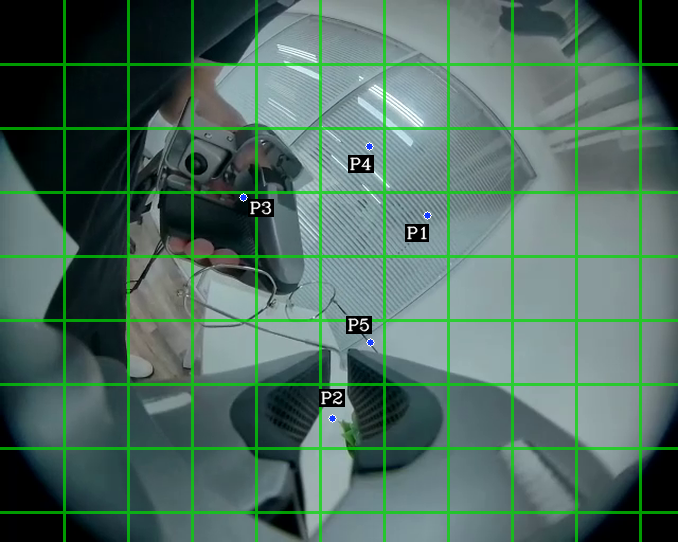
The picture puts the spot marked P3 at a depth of 4.9 inches.
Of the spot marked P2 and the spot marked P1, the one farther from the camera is the spot marked P1.
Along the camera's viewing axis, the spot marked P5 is 31.4 inches out.
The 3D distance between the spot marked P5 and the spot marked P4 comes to 37.5 inches.
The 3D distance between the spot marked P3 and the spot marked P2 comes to 23.8 inches.
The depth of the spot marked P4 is 23.7 inches.
